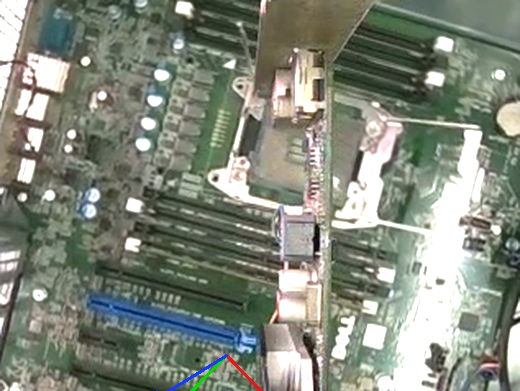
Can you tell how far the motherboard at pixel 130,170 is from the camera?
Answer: 15.0 inches
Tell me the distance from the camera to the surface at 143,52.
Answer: 15.1 inches
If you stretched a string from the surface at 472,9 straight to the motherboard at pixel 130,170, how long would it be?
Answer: 8.3 inches
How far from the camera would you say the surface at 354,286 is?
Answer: 14.9 inches
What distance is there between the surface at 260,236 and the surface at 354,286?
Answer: 2.5 inches
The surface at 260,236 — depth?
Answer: 15.0 inches
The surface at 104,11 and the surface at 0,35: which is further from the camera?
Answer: the surface at 104,11
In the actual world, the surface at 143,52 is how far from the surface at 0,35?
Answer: 3.4 inches
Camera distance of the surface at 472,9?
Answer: 13.9 inches
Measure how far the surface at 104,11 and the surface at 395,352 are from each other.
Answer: 10.4 inches
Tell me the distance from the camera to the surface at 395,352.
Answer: 14.9 inches
